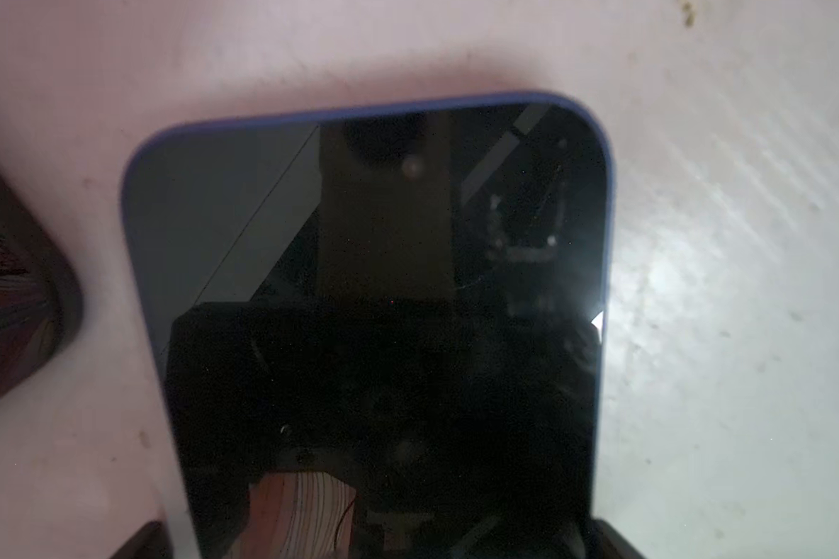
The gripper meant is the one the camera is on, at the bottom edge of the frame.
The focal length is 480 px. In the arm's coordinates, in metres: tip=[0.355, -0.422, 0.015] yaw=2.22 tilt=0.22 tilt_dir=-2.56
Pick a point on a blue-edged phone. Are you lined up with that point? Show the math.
Blue-edged phone: pixel (368, 306)
Where the gripper would land: (372, 551)
Gap right in the picture: about -0.001 m
Gap up in the picture: about 0.050 m
Picture right, in the arm's axes = (cos(yaw), sin(yaw)) = (cos(2.22), sin(2.22)) = (-0.605, 0.797)
Picture up, in the arm's axes = (-sin(yaw), cos(yaw)) = (-0.797, -0.605)
Move = gap right * picture right + gap up * picture up = -0.001 * (-0.605, 0.797) + 0.050 * (-0.797, -0.605) = (-0.039, -0.031) m
Goal = tip + move = (0.355, -0.422) + (-0.039, -0.031) = (0.316, -0.453) m
Length of the move = sqrt((-0.039)^2 + (-0.031)^2) = 0.050 m
Lined up (within 0.02 m)? 0.050 >= 0.02, so no
